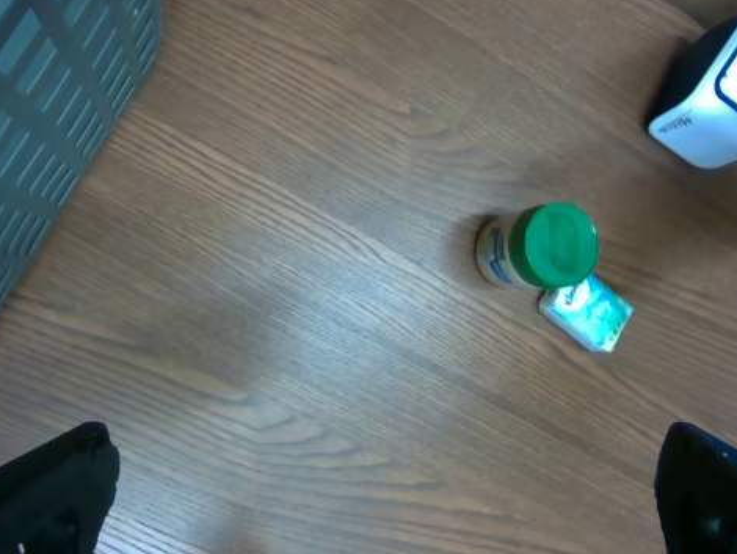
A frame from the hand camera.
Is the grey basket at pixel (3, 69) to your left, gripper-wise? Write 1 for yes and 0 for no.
1
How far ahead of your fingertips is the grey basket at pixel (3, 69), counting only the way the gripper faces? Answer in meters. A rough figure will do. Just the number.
0.13
